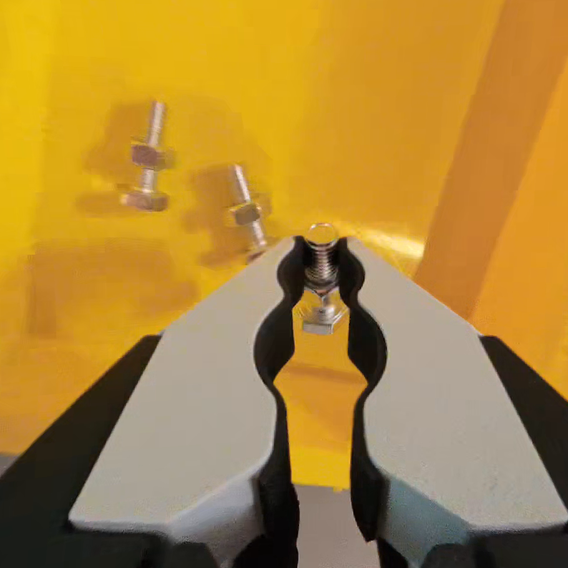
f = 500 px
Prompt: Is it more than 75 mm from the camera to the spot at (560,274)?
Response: yes

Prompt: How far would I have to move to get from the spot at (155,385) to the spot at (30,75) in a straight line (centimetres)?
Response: about 13 cm

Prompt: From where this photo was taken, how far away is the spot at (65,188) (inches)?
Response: about 8 in

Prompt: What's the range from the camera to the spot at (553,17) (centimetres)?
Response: about 18 cm

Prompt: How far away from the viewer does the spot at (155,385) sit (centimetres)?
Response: about 9 cm

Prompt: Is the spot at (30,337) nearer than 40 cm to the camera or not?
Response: yes

